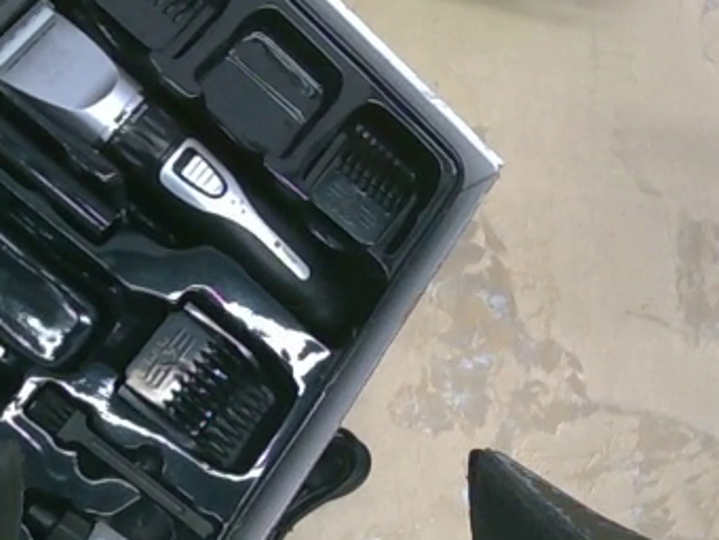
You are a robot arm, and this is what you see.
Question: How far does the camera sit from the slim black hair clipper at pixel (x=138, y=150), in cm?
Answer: 31.9 centimetres

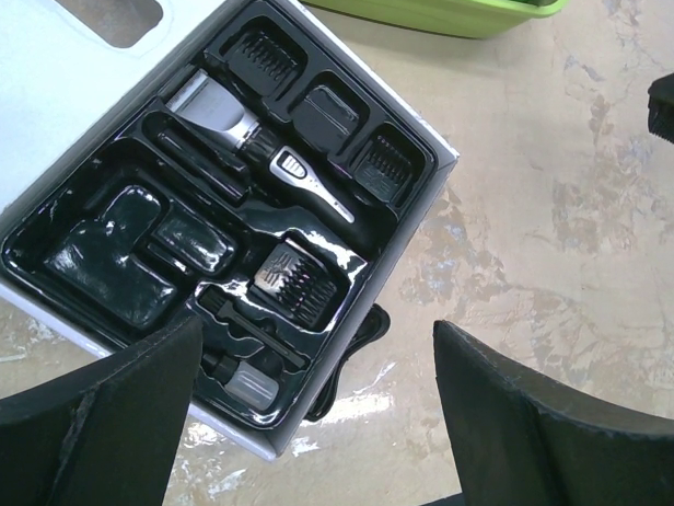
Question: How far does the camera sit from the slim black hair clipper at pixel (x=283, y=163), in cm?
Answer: 30.5 centimetres

